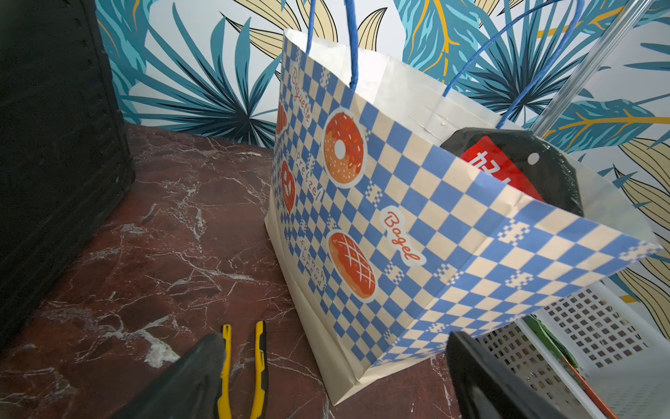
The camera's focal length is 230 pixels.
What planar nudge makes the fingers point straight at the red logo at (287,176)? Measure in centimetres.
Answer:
left: 5.0 and up: 0.3
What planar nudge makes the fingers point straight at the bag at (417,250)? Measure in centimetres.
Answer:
right: 4.8 and up: 0.6
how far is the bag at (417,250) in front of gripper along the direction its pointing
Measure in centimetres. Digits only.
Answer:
4.9
